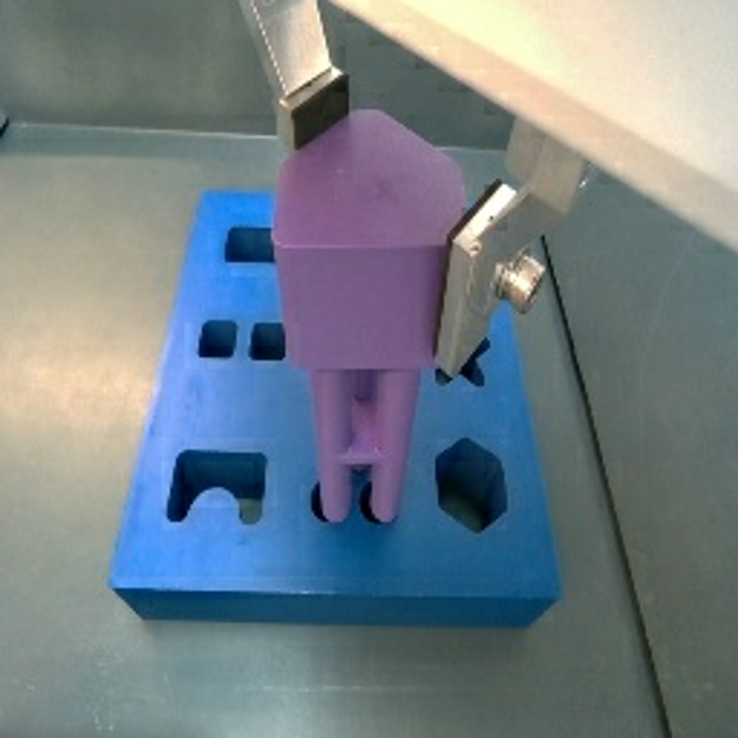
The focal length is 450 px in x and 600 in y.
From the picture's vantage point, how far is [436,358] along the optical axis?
133mm

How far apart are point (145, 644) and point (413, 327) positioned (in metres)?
0.219

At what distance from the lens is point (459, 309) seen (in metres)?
0.113

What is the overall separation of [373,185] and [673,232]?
0.935 feet

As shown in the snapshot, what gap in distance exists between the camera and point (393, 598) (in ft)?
0.728

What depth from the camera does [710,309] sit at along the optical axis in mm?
275

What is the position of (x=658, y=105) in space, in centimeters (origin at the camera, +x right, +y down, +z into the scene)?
(4.0, -2.7, 6.0)

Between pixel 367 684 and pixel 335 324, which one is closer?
pixel 335 324

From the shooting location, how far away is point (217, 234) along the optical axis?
324mm

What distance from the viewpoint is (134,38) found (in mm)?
413

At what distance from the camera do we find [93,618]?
0.828 ft

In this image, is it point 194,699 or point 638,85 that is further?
point 194,699

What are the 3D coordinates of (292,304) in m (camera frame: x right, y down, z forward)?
(-0.019, -0.013, 0.124)

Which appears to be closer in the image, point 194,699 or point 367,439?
point 367,439

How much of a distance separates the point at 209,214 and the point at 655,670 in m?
0.362

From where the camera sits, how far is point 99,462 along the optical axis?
29.4 cm

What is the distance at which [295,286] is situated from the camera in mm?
119

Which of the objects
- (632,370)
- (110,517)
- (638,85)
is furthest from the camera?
(632,370)

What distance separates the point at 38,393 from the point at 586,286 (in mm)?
415

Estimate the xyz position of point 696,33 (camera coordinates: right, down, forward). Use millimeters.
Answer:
(44, -33, 58)

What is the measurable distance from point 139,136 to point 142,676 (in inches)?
15.13

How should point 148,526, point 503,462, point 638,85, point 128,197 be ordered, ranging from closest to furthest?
point 638,85
point 148,526
point 503,462
point 128,197

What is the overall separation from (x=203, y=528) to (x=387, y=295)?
0.520ft
